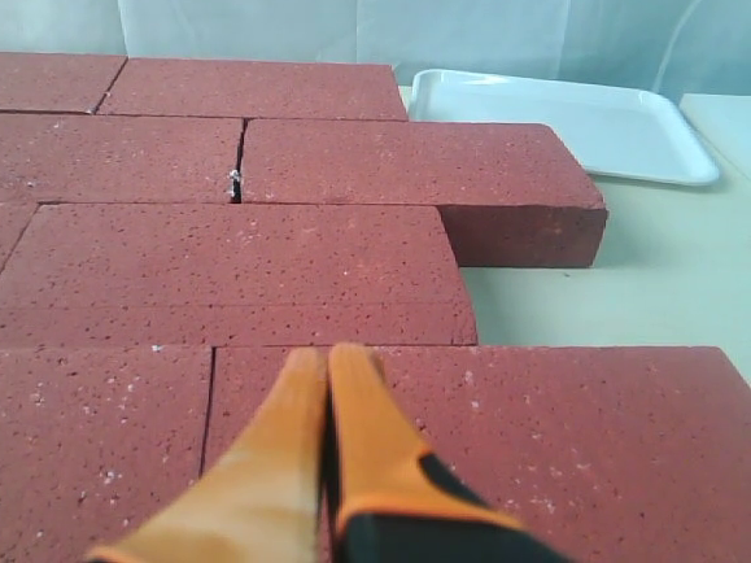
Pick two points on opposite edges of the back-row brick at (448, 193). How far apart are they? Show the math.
True size ≈ 22.9 cm
Opposite edges: (242, 189), (603, 197)
Size in the image = sqrt((603 - 242)^2 + (197 - 189)^2) = 361 px
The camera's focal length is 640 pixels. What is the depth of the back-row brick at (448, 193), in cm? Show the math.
Depth = focal length * true size / size in the image = 640 * 22.9 / 361 = 40.6 cm
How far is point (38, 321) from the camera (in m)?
0.300
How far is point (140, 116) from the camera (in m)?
0.480
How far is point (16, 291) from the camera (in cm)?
31.6
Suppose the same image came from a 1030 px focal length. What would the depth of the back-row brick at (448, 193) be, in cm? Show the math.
Depth = focal length * true size / size in the image = 1030 * 22.9 / 361 = 65.3 cm
